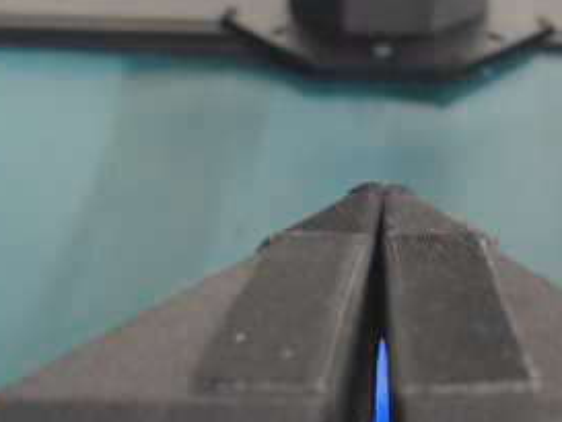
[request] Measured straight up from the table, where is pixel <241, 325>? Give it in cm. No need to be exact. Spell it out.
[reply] thirty-one centimetres
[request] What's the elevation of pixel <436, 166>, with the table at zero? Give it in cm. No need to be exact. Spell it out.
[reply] zero centimetres
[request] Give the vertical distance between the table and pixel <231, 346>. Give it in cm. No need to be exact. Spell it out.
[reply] thirty-one centimetres
